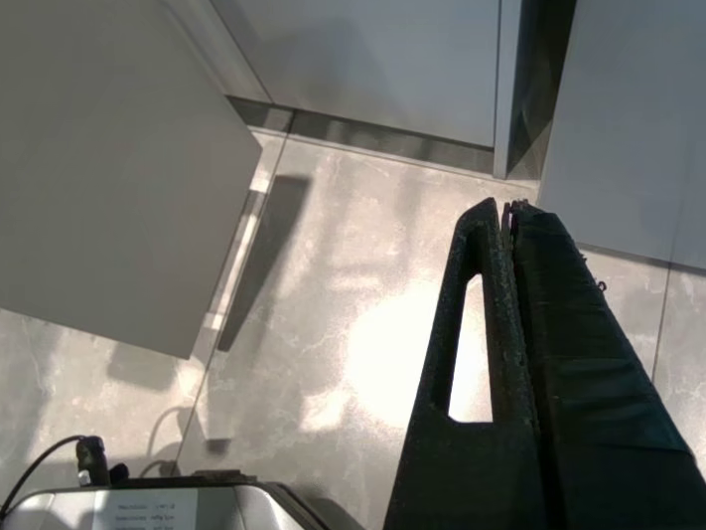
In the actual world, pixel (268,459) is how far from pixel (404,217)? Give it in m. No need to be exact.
about 0.36 metres
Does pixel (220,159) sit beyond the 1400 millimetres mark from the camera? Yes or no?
no
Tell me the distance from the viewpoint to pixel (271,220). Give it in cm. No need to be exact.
about 92 centimetres
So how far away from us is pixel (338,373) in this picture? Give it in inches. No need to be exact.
about 33 inches
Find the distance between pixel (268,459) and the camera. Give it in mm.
about 836 millimetres
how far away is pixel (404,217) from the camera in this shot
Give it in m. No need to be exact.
about 0.88 metres
